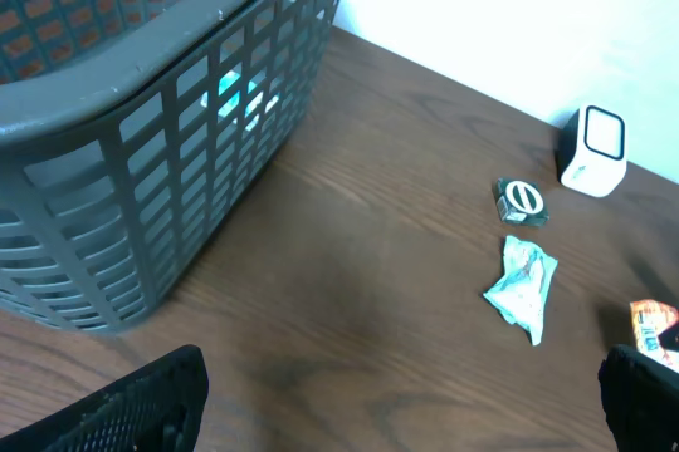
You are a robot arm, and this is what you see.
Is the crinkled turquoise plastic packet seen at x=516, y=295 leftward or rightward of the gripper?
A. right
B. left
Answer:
A. right
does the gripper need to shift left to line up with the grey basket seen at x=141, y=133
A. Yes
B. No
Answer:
A. Yes
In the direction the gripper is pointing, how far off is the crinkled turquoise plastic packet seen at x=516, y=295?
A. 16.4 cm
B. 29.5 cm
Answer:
B. 29.5 cm
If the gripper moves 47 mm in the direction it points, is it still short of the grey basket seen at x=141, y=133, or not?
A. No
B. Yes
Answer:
B. Yes
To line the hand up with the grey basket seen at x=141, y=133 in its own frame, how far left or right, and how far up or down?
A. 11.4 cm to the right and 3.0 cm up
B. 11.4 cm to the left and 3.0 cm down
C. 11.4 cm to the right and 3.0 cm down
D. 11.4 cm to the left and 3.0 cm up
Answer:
D. 11.4 cm to the left and 3.0 cm up
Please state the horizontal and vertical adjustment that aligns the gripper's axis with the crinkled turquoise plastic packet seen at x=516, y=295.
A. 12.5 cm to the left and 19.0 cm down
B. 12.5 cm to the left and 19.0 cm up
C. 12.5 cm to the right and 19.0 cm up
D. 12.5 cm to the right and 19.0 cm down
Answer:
D. 12.5 cm to the right and 19.0 cm down
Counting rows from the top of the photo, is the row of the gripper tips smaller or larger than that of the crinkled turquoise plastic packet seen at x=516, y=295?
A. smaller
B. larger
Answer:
B. larger
